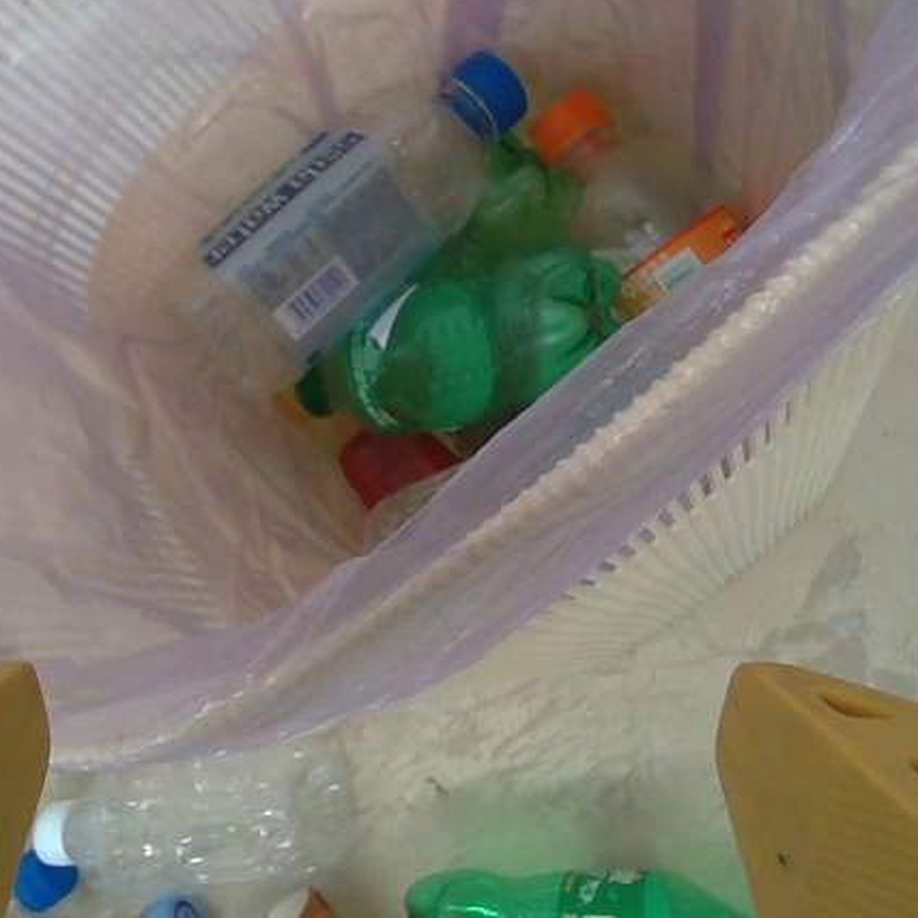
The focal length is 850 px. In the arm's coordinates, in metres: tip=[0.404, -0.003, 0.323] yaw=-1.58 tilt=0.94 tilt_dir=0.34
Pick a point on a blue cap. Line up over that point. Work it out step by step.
Blue cap: pixel (482, 91)
Going straight down, the gripper lands at: (708, 736)
Gap right in the picture ≈ -0.035 m
Gap up in the picture ≈ 0.234 m
Picture right, in the arm's axes = (cos(yaw), sin(yaw)) = (cos(-1.58), sin(-1.58)) = (-0.009, -1.000)
Picture up, in the arm's axes = (-sin(yaw), cos(yaw)) = (1.000, -0.009)
Move = gap right * picture right + gap up * picture up = -0.035 * (-0.009, -1.000) + 0.234 * (1.000, -0.009) = (0.234, 0.033) m
New position = tip + move = (0.404, -0.003) + (0.234, 0.033) = (0.638, 0.030) m
Distance to move = sqrt(0.234^2 + 0.033^2) = 0.236 m
Lined up to begin with (within 0.02 m)? 0.236 >= 0.02, so no
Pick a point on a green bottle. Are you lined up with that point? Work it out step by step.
Green bottle: pixel (469, 349)
Going straight down, the gripper lands at: (708, 736)
Gap right in the picture ≈ -0.055 m
Gap up in the picture ≈ 0.138 m
Picture right, in the arm's axes = (cos(yaw), sin(yaw)) = (cos(-1.58), sin(-1.58)) = (-0.009, -1.000)
Picture up, in the arm's axes = (-sin(yaw), cos(yaw)) = (1.000, -0.009)
Move = gap right * picture right + gap up * picture up = -0.055 * (-0.009, -1.000) + 0.138 * (1.000, -0.009) = (0.138, 0.054) m
New position = tip + move = (0.404, -0.003) + (0.138, 0.054) = (0.542, 0.051) m
Distance to move = sqrt(0.138^2 + 0.054^2) = 0.148 m
Lined up (within 0.02 m)? 0.148 >= 0.02, so no
